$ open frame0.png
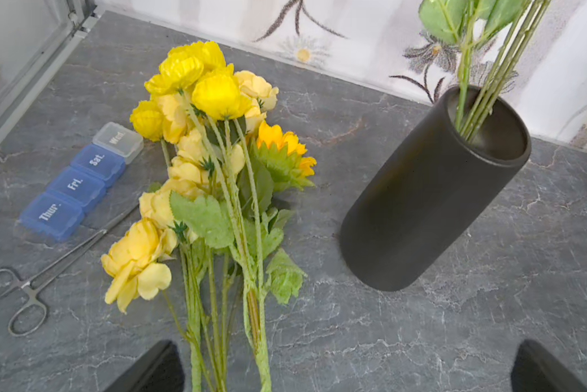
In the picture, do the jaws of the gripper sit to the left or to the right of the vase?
left
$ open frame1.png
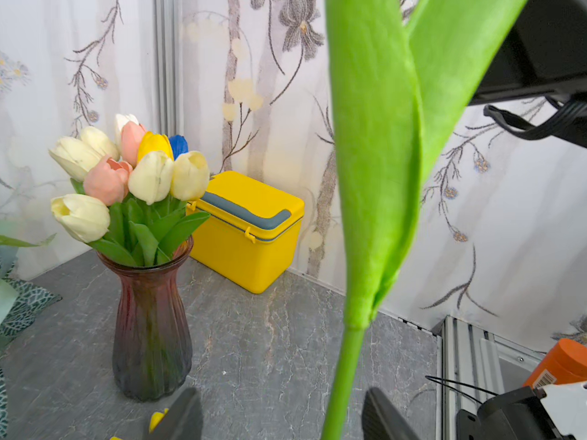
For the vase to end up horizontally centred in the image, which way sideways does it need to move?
right
